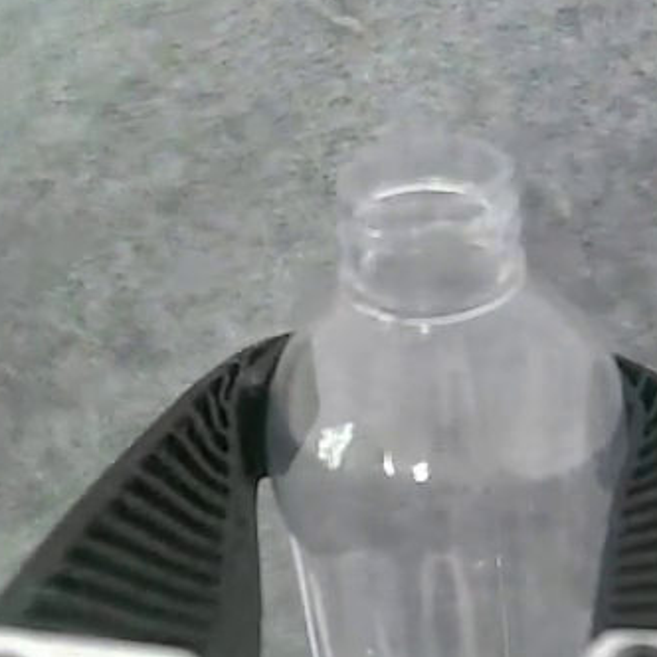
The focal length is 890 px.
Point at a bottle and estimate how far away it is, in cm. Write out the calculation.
Pixel: (446, 418)
Edges: (270, 416), (622, 416)
Apparent span = 622 - 270 = 352 px
Real span ≈ 4.9 cm
Distance = focal length × real span / apparent span = 890 × 4.9 / 352 = 12.4 cm
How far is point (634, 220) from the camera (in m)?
0.282
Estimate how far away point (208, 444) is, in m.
0.109
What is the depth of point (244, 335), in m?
0.270
